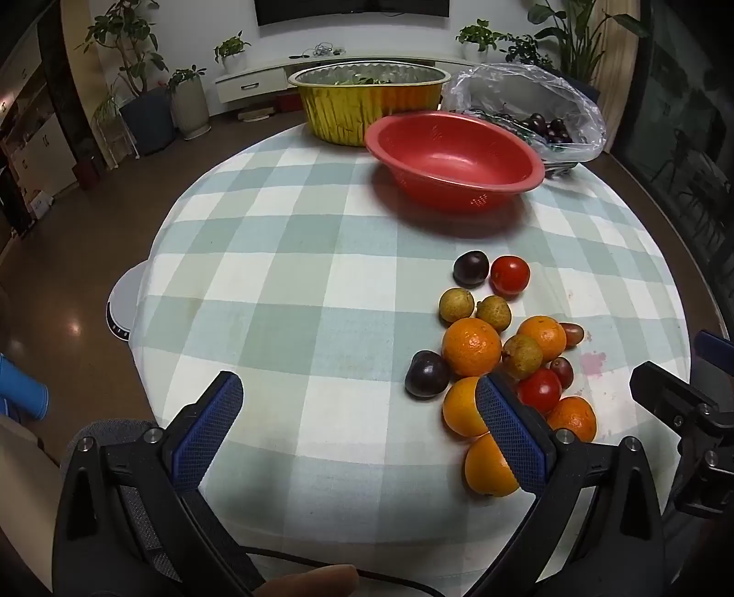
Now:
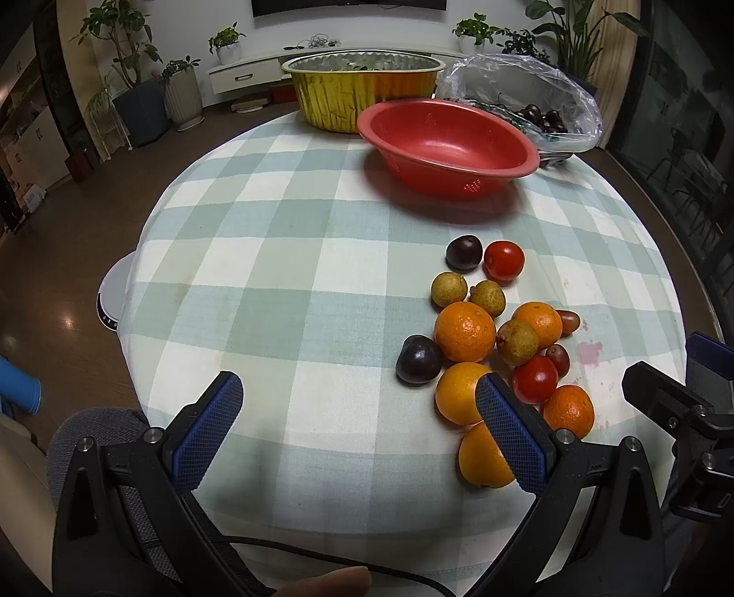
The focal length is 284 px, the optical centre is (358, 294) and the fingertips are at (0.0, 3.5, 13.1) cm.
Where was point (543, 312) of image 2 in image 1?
[547, 326]
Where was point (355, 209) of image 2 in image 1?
[364, 224]
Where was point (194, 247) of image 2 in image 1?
[206, 261]
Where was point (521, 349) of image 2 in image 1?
[526, 363]
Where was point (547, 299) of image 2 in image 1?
[552, 311]
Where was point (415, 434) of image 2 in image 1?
[423, 445]
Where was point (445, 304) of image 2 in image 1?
[452, 319]
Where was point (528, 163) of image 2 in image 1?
[533, 177]
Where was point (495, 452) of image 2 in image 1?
[499, 462]
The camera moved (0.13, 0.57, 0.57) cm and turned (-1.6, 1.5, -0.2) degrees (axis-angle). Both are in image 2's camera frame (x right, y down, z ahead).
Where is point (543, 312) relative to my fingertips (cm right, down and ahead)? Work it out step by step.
Same point in image 1: (547, 326)
Lens distortion: too large to triangulate
Depth ≈ 15.8 cm
Right of the camera ≈ 12.2 cm
Down from the camera ≈ 1.2 cm
Offset = (right, down, depth) - fingertips = (12.2, 1.2, 15.8) - (0.0, 3.5, 13.1) = (12.2, -2.3, 2.7) cm
Between the fingers? no
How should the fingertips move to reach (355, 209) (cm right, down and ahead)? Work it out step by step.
Same point in image 1: (364, 224)
Lens distortion: small
Without the rotation = (364, 224) rotated by (1.6, -1.5, 0.2) degrees = (357, 216)
Shift in y = 216 - 209 = 7 px, too small to triangulate
Depth ≈ 25.6 cm
Right of the camera ≈ -0.2 cm
Down from the camera ≈ -8.0 cm
Offset = (right, down, depth) - fingertips = (-0.2, -8.0, 25.6) - (0.0, 3.5, 13.1) = (-0.2, -11.5, 12.5) cm
Between the fingers? no
